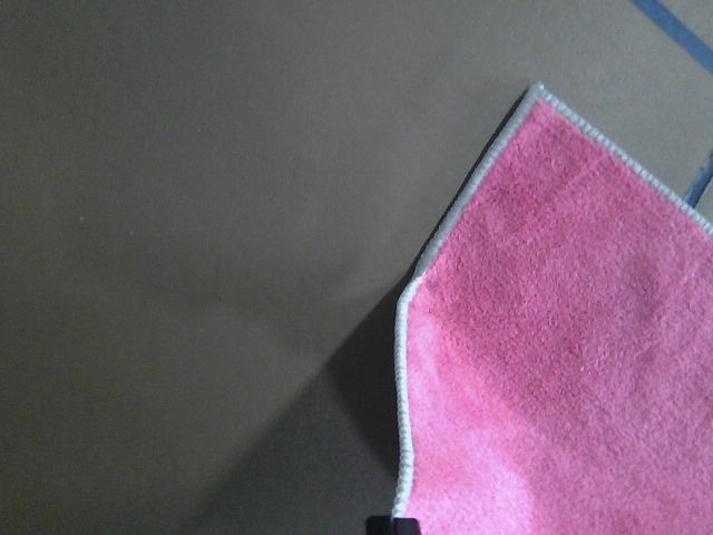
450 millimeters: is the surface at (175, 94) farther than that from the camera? no
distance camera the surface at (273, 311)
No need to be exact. 238 millimeters, roughly.
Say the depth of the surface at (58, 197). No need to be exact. Roughly 221 millimeters.
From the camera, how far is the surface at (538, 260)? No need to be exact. Roughly 256 millimeters from the viewpoint.
